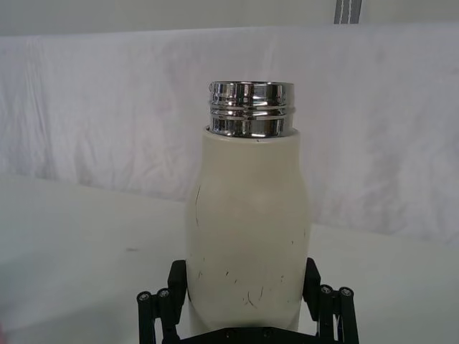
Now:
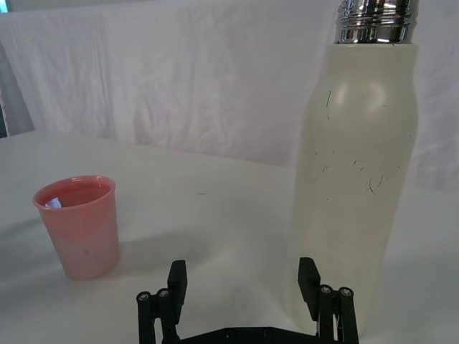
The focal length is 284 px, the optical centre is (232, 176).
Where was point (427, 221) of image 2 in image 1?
[369, 273]
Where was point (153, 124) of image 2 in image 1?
[96, 161]
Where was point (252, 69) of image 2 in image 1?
[195, 107]
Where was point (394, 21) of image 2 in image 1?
[267, 112]
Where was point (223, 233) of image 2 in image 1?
hidden
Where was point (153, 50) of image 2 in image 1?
[92, 84]
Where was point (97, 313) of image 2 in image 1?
out of view
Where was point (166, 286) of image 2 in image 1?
out of view
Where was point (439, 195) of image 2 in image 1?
[383, 239]
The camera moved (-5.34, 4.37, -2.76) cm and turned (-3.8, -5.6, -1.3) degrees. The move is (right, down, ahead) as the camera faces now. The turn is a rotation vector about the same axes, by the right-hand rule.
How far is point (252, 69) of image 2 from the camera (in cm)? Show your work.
In image 1: (195, 107)
Lens distortion: small
With the camera's turn undone = (195, 107) rotated by (3.8, 5.6, 1.3) degrees = (224, 87)
Disparity in x = 224 - 252 = -28 px
Pixels from centre = 224 - 232 = -8 px
Depth = (focal length * move right - pixels from centre * move ahead) / disparity = (284 * (-5.34) - (-8) * (-2.76)) / (-28) = (-1516.56 - 22.08) / (-28) = -1538.64 / (-28) = 55.0 cm
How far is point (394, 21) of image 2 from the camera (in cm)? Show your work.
In image 1: (267, 112)
Lens distortion: small
With the camera's turn undone = (267, 112) rotated by (3.8, 5.6, 1.3) degrees = (298, 92)
Disparity in x = 298 - 394 = -96 px
Pixels from centre = 298 - 232 = 66 px
Depth = (focal length * move right - pixels from centre * move ahead) / disparity = (284 * (-5.34) - 66 * (-2.76)) / (-96) = (-1516.56 - (-182.16)) / (-96) = -1334.4 / (-96) = 13.9 cm
